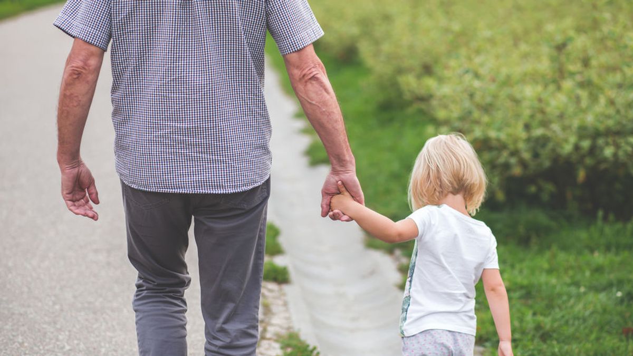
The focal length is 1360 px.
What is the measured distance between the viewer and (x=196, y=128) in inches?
183

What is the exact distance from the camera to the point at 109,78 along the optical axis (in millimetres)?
23875

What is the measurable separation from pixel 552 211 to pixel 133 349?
17.2ft

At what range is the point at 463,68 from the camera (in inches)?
473

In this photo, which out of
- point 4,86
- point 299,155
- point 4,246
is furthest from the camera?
point 4,86

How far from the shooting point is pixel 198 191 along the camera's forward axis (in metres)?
4.71

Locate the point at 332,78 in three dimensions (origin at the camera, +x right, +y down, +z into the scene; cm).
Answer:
(29, -177, 2427)

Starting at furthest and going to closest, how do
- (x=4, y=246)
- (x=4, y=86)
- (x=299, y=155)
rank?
(x=4, y=86) → (x=299, y=155) → (x=4, y=246)

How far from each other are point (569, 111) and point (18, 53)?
19.2 m

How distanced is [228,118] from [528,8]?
13.6 metres

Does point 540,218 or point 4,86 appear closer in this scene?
point 540,218

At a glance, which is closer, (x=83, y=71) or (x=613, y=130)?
(x=83, y=71)

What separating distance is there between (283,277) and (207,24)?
4.65 metres

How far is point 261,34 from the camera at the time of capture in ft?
15.7

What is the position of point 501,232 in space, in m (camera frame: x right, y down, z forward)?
(1.43, 0.42, 10.54)

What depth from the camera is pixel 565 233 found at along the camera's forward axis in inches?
407

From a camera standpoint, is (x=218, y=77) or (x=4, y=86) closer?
(x=218, y=77)

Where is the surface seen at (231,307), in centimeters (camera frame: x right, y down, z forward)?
(-32, 48, 508)

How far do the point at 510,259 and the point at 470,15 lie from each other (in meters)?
9.68

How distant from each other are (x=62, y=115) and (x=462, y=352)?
1.63 meters

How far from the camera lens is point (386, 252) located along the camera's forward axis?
1033cm

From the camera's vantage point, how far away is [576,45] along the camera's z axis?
38.3ft

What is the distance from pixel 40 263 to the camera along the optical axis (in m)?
9.00
